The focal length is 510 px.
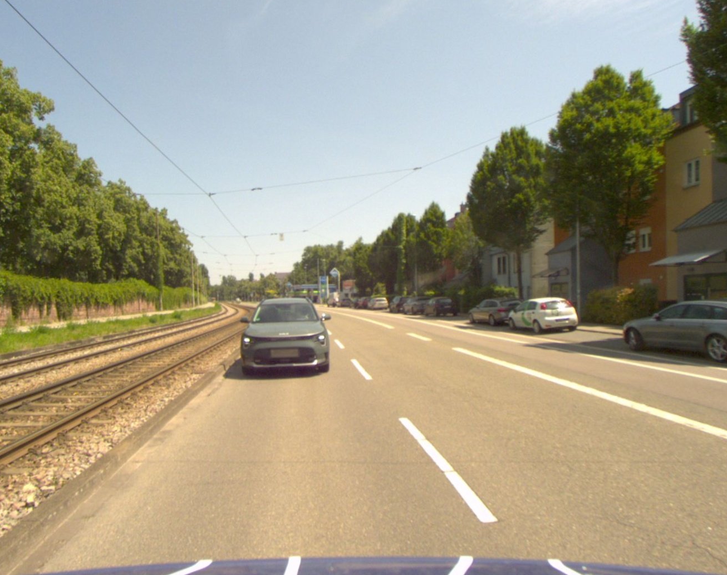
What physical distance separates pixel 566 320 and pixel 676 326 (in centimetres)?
807

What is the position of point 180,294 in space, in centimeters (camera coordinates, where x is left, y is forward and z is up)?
(2717, 7084, -103)

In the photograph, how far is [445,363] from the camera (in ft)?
40.3

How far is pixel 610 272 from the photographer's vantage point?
31.6 m

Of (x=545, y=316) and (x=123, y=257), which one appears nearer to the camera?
(x=545, y=316)

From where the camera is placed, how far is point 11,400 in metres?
8.16

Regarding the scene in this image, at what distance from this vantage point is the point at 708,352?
540 inches

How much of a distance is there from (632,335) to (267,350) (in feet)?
39.5

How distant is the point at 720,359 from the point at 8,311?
29.9 metres

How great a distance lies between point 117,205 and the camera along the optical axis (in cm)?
5379

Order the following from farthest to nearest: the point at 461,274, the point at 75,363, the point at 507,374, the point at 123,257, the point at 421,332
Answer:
the point at 123,257 → the point at 461,274 → the point at 421,332 → the point at 75,363 → the point at 507,374

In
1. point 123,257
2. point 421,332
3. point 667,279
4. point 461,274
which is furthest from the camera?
point 123,257

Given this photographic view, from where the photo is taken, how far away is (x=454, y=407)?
7.55 metres

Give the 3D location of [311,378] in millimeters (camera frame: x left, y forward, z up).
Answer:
(1146, 10274, -1879)

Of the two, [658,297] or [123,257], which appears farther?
[123,257]

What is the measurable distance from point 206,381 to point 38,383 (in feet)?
13.2

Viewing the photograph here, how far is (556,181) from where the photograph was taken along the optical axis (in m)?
28.2

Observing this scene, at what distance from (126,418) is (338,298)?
225 ft

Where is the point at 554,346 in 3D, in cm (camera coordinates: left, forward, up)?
(-623, 1811, -203)

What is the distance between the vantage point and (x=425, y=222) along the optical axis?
180 feet

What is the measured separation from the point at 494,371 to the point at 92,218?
40266mm

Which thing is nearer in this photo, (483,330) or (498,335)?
(498,335)

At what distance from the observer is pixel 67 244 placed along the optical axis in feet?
131
